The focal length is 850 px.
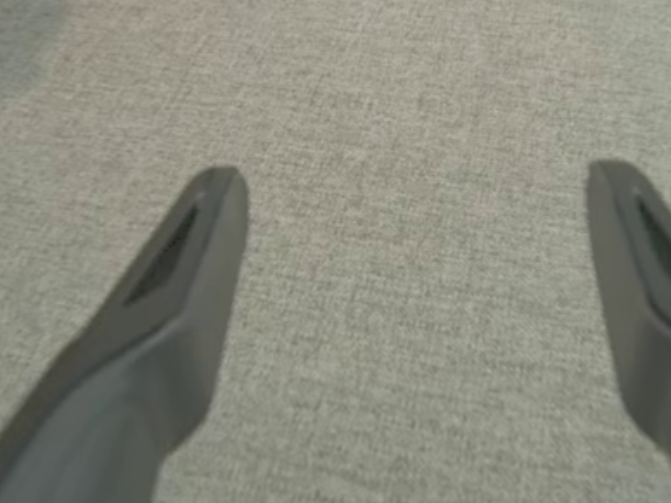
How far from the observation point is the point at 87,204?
20.0cm

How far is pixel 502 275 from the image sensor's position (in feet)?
0.588

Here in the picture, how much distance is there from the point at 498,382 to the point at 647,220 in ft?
0.251

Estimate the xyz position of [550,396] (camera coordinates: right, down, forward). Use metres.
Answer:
(0.040, 0.027, 0.163)

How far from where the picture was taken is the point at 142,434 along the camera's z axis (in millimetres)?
84

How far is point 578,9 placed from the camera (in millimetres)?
234

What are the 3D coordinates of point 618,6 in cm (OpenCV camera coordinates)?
(8.1, -7.0, 23.4)

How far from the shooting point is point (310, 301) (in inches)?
7.06

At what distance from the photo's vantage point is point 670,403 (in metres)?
0.082

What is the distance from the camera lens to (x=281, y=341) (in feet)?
0.572

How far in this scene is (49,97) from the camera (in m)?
0.225

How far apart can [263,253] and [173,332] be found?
101mm

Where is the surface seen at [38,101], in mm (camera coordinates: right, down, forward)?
(-78, -40, 224)

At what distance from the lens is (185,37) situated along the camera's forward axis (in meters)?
0.238
